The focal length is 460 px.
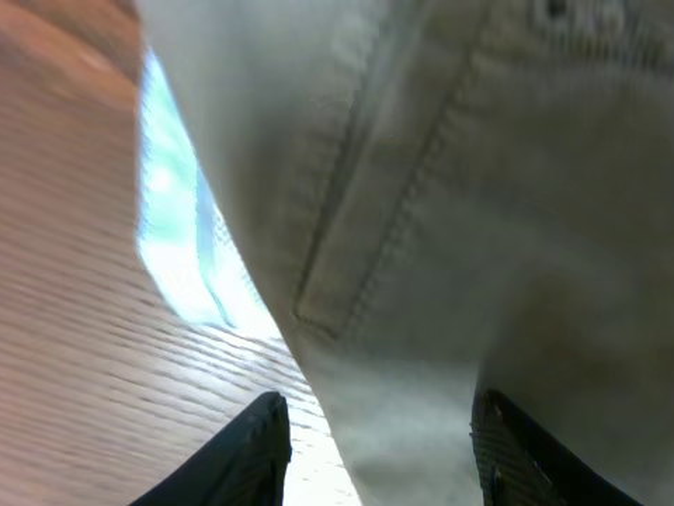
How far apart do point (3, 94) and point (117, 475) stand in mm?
121

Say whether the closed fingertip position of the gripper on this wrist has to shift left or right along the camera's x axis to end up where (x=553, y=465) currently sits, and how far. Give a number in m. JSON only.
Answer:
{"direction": "right", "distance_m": 0.021}

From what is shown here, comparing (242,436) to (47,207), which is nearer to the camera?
(242,436)

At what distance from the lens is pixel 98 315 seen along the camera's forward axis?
14.5cm

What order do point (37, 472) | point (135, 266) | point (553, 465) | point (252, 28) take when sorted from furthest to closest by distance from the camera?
point (37, 472)
point (135, 266)
point (252, 28)
point (553, 465)

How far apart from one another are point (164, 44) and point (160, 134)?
23 millimetres

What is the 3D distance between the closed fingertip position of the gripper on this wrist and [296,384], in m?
0.058

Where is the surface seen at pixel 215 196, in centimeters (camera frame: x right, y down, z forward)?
(-3.4, -1.6, 13.2)

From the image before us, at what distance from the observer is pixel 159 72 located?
0.126 m

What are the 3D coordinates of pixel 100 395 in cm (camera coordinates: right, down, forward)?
(-7.4, 4.5, 15.2)

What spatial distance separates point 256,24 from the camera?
119mm

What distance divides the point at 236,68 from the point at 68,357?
10.2 centimetres

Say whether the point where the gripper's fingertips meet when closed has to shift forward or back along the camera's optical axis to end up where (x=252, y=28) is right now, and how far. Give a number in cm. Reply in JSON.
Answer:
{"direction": "forward", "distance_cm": 2.5}

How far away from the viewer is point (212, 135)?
12.9cm

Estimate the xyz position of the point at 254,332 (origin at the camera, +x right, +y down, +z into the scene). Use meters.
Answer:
(-0.025, 0.024, 0.144)

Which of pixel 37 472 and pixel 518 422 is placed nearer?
pixel 518 422

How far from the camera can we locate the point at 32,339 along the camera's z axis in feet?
0.485

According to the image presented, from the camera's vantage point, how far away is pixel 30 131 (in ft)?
0.433

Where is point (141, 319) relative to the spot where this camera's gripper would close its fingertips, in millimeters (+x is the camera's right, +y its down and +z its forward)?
(-68, -14, 50)

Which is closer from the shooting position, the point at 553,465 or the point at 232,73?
the point at 553,465

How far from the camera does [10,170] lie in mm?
135

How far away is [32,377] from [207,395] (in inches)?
2.11

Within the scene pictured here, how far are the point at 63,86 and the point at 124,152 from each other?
0.022 meters

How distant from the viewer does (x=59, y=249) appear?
14.0cm

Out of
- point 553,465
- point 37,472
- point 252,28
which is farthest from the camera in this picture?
point 37,472

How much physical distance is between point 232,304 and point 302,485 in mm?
69

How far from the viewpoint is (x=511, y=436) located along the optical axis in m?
0.069
